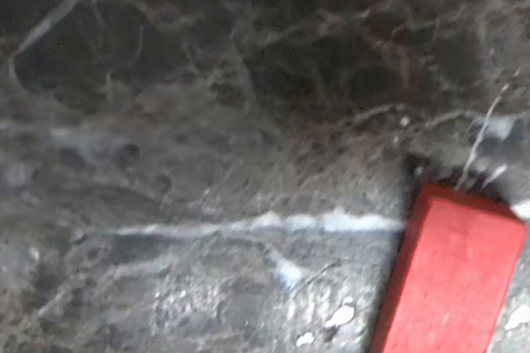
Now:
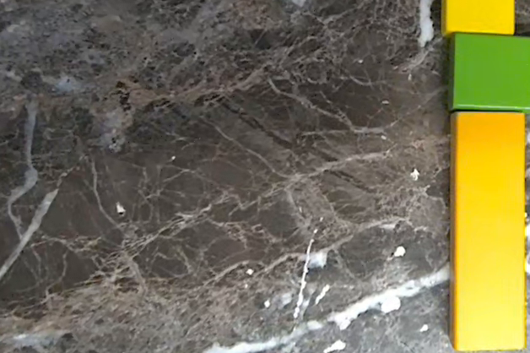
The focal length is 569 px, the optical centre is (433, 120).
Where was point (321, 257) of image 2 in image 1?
[505, 126]
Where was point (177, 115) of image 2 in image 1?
out of view
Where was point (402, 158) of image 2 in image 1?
out of view
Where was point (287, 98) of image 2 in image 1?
out of view
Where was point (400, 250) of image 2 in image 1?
out of view
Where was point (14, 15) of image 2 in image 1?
out of view
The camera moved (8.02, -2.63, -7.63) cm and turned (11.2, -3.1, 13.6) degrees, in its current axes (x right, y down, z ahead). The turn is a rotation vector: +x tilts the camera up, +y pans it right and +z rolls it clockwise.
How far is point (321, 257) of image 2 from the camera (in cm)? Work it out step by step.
Same point in image 1: (505, 126)
Lens distortion: small, but non-square pixels can throw off triangulation
Estimated depth ~ 23.8 cm
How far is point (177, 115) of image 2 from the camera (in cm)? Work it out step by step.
Same point in image 1: out of view, so can't triangulate
Estimated depth ~ 23.5 cm
